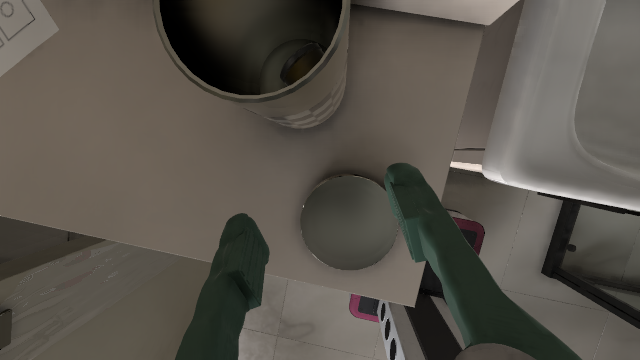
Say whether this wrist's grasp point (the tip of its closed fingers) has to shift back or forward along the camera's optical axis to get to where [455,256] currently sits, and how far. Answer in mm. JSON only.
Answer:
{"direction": "back", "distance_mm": 61}

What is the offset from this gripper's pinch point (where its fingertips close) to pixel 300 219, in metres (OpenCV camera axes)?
(-0.019, 0.017, 0.101)

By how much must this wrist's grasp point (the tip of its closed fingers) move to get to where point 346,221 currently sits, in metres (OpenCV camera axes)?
(0.021, 0.019, 0.098)

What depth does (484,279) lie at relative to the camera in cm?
6.5

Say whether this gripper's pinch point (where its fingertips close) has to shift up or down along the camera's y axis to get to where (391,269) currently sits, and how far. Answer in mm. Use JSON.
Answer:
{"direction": "down", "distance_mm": 67}

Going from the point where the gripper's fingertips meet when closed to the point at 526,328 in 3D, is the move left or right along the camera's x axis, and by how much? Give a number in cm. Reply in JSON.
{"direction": "right", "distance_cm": 4.0}

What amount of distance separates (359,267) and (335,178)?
0.083m

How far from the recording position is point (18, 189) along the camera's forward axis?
0.272m

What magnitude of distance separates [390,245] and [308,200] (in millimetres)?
82

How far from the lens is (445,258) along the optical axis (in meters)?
0.075

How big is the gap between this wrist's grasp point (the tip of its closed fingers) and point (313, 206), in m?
0.099

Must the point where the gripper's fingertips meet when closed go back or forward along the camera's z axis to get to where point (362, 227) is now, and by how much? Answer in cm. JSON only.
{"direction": "forward", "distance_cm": 9.7}

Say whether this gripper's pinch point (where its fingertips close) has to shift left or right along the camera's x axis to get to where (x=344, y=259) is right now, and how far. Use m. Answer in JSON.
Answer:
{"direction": "right", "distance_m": 0.020}

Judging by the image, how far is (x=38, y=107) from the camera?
0.260 metres

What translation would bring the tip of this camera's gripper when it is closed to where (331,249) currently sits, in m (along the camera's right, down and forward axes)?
(0.009, 0.044, 0.102)

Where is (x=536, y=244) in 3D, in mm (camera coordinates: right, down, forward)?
(893, 266, 1092)

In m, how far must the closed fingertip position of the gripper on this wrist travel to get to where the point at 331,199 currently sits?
0.097

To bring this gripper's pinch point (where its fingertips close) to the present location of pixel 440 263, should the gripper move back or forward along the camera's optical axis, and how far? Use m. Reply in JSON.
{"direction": "back", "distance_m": 0.059}

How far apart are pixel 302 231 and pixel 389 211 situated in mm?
78

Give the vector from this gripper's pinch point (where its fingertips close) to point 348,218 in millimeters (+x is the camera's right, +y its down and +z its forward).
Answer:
(23, 16, 97)
